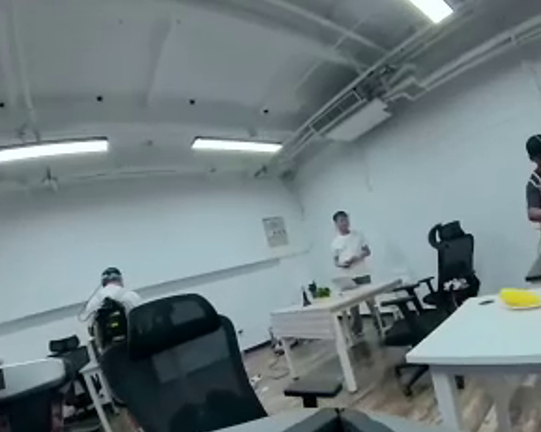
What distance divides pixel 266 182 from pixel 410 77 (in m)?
3.362

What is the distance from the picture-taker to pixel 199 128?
3840 mm

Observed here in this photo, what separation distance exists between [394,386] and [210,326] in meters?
1.691

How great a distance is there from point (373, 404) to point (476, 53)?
3.428 m

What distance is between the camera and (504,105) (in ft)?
8.281

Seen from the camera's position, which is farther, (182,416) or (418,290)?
(418,290)

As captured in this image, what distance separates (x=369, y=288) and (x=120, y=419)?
129.06 inches

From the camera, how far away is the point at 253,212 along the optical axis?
537.5 centimetres

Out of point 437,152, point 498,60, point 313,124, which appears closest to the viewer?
point 498,60

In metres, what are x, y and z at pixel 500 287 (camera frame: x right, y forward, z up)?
(2.788, 2.646, -0.783)

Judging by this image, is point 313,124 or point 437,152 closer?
point 437,152

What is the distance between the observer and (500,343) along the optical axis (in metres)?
0.516

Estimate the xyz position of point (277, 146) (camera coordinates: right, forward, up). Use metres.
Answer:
(0.090, 4.055, 0.973)

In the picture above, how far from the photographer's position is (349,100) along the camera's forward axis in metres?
3.475

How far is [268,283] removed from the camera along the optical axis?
5.060m

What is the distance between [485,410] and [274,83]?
4.082 meters

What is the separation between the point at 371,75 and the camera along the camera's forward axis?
341.5 centimetres

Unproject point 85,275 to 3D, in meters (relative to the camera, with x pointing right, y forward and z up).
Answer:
(-2.670, 3.817, -0.742)

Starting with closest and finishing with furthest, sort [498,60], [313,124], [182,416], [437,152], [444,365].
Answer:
[444,365], [182,416], [498,60], [437,152], [313,124]

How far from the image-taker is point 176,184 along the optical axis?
4829 mm

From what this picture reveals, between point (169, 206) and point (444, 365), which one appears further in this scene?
point (169, 206)

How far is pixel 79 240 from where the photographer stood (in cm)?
393.2

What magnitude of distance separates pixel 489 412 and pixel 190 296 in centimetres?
172.3
